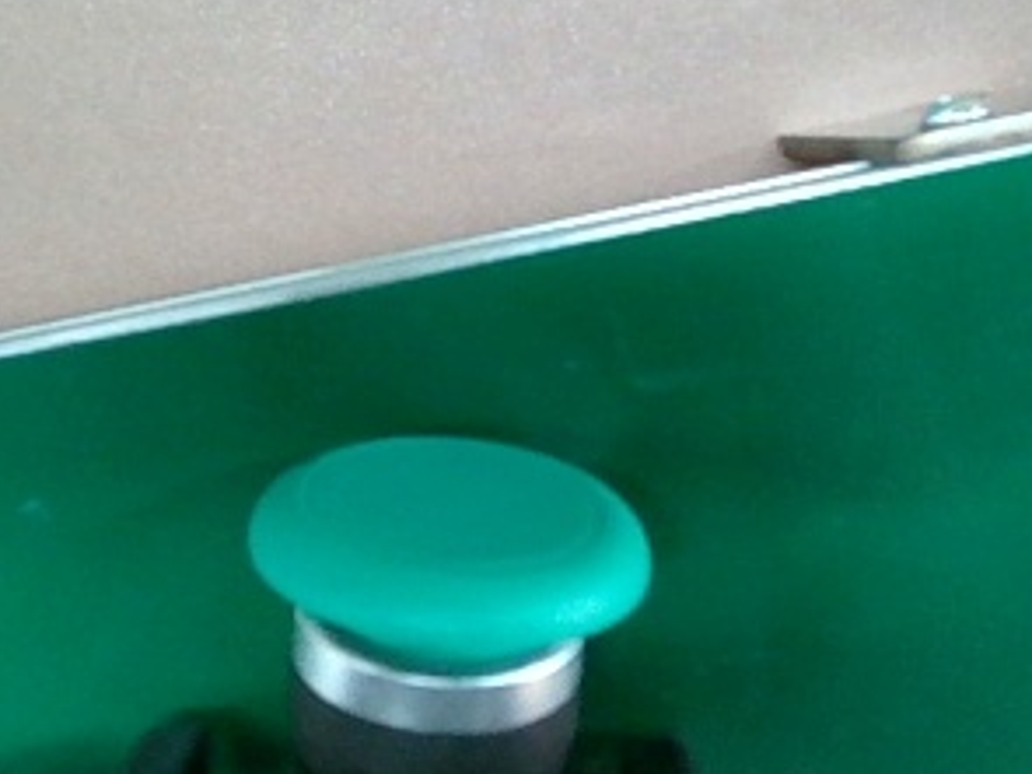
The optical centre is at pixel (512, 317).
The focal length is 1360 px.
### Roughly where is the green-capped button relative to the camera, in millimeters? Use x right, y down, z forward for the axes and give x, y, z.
(-6, 22, 128)

